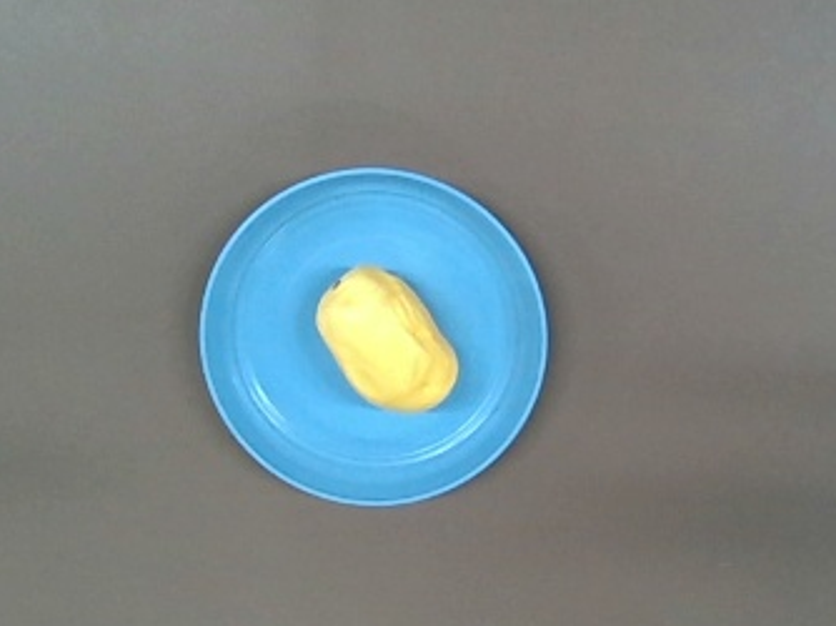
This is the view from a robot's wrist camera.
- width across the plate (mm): 199
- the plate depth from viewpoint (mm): 579
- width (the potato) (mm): 56
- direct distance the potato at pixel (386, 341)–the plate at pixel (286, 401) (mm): 90
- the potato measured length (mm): 88
